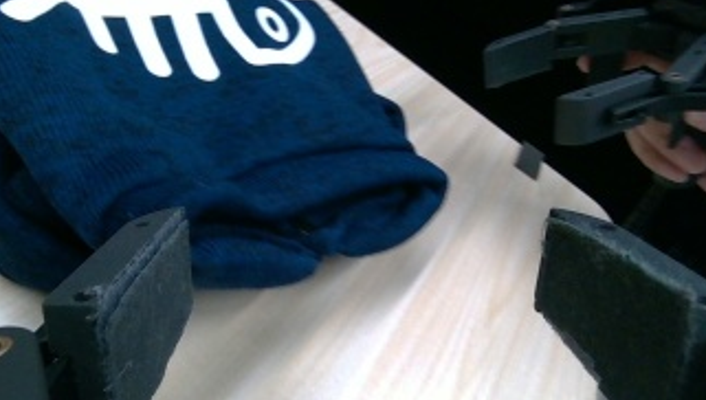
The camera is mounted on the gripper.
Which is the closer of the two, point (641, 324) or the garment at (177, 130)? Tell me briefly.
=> Of point (641, 324) and the garment at (177, 130), the camera is closer to point (641, 324).
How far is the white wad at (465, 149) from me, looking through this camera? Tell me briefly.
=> The camera can't see the white wad from here.
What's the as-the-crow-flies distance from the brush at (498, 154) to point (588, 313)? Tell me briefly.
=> There isn't a brush in this view.
